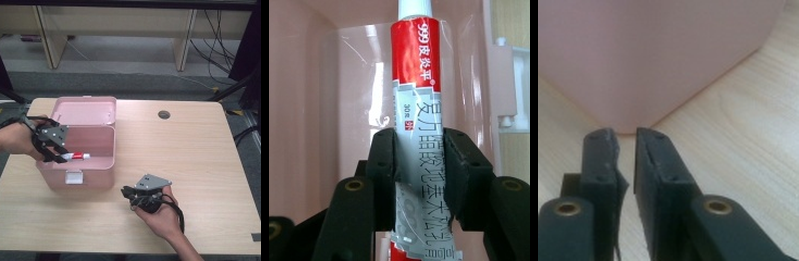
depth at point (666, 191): 0.076 m
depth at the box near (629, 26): 0.126 m
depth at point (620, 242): 0.141 m
